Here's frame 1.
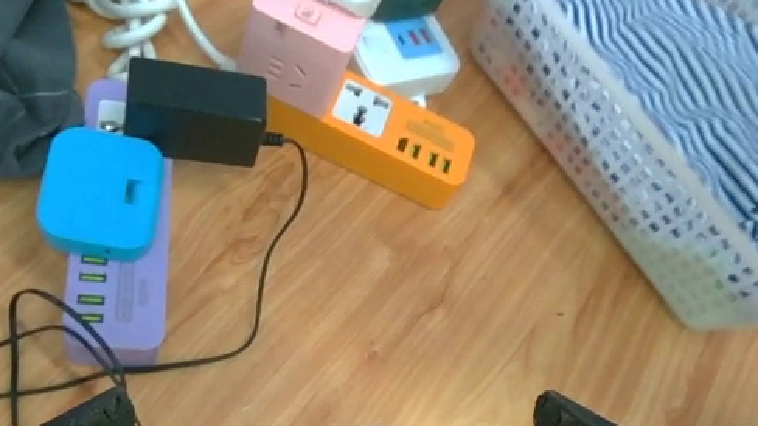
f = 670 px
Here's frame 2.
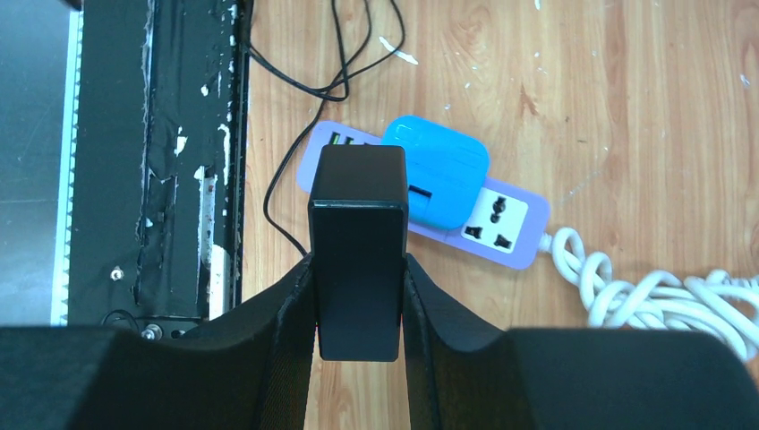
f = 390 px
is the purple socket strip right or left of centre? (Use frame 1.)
Left.
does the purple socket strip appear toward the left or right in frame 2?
Right.
